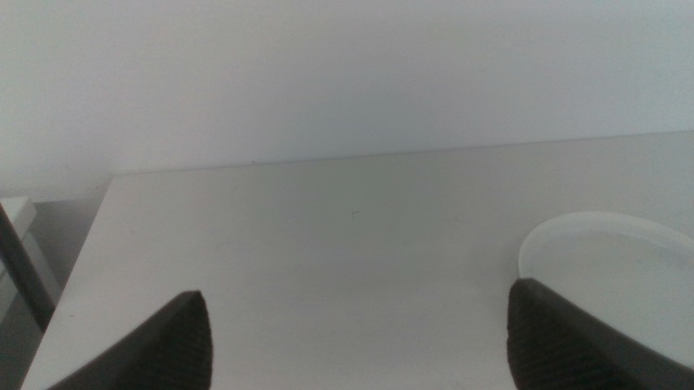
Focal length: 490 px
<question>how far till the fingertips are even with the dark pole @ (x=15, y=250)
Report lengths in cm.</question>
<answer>26.0 centimetres</answer>
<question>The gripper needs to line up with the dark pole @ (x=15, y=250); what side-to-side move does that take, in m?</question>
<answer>0.274 metres to the left</answer>
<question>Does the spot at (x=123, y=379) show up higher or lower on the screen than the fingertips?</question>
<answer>lower</answer>
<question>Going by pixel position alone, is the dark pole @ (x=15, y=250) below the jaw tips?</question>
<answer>no</answer>
